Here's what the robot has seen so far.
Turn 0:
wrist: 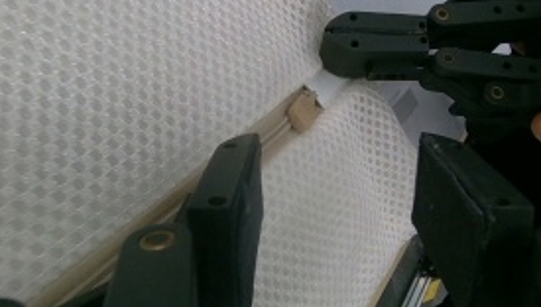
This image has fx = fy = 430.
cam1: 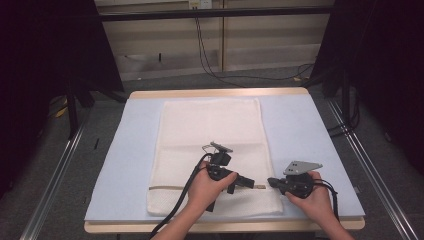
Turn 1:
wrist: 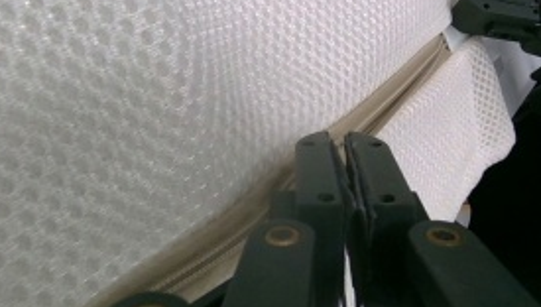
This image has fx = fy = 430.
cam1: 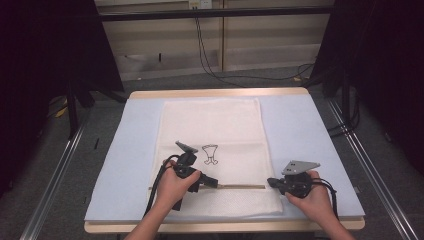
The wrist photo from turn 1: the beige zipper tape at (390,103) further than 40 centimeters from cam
no
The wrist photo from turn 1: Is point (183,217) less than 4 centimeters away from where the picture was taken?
no
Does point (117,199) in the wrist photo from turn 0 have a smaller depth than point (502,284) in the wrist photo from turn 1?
no
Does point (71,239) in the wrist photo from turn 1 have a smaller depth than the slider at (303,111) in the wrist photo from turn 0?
yes
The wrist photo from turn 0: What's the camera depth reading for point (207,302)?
~7.6 centimeters
